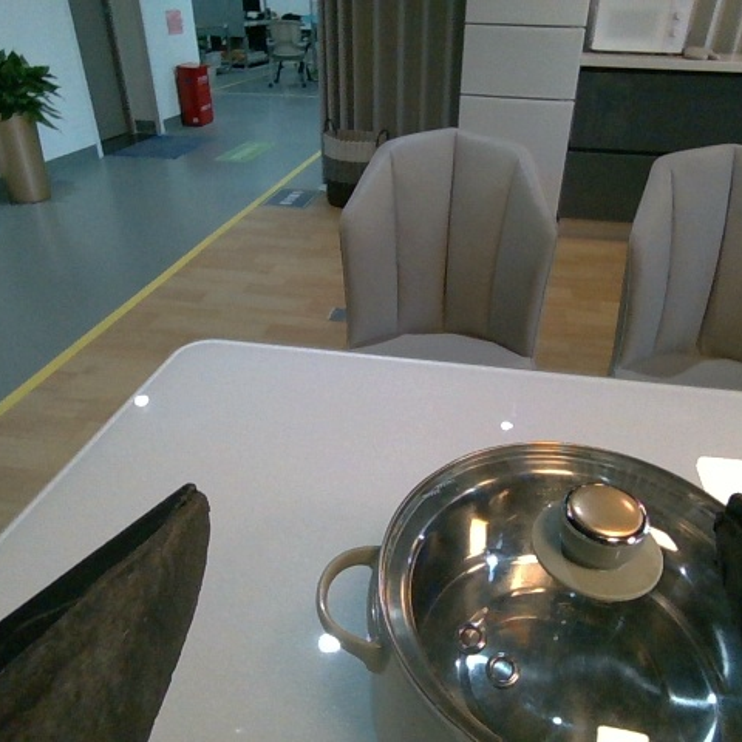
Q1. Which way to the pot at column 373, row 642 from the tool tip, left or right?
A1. The answer is left.

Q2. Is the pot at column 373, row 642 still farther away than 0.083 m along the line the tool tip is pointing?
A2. yes

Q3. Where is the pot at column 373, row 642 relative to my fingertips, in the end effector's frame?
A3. It's 0.024 m to the left, 0.224 m down and 0.143 m forward.

